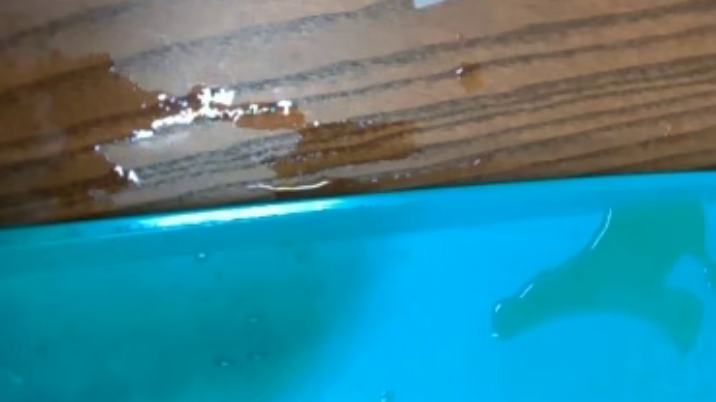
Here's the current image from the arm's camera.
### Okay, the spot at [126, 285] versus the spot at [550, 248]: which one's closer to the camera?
the spot at [126, 285]

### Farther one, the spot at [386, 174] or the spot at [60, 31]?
the spot at [386, 174]

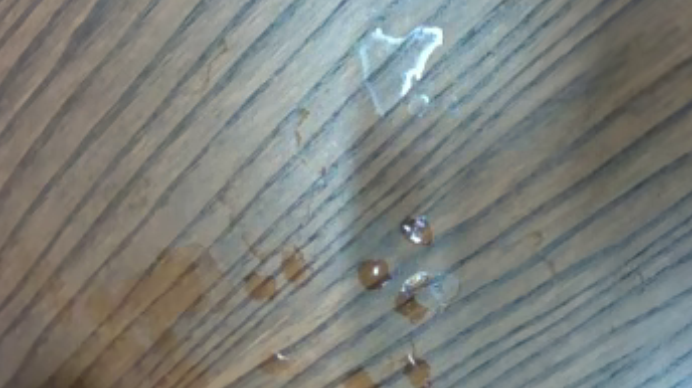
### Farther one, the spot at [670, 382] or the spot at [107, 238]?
the spot at [107, 238]

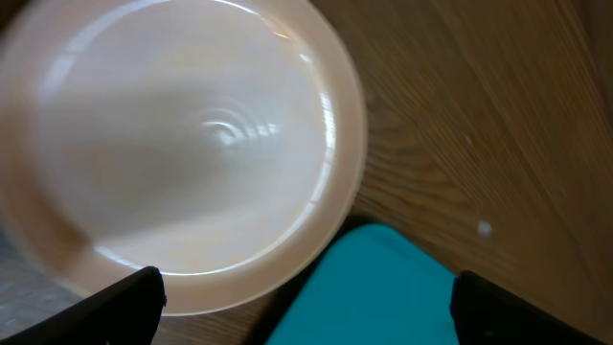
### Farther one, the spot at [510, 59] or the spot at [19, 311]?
the spot at [510, 59]

